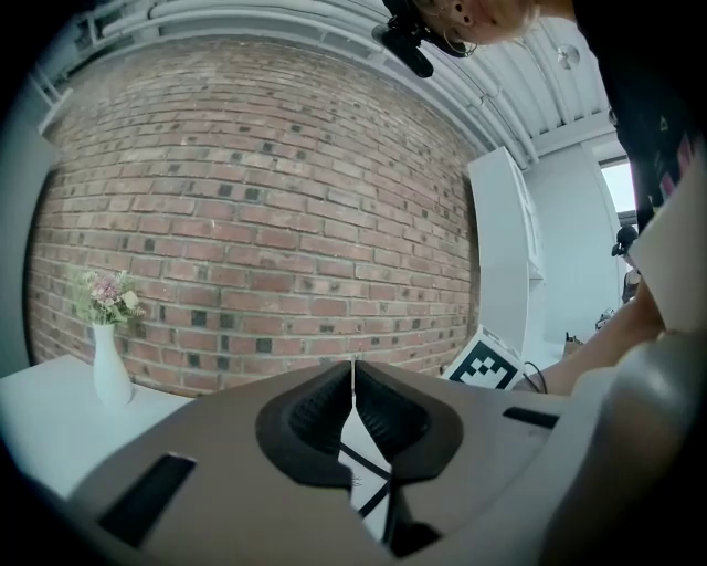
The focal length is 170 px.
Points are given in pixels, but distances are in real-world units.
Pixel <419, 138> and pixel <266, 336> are 1180 mm apart.
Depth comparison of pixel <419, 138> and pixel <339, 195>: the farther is pixel <419, 138>.
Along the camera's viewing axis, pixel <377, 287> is 576 mm out.
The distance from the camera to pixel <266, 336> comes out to 420 mm.
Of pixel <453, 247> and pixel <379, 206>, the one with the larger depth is pixel <453, 247>.
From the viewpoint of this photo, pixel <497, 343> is 133 mm away.
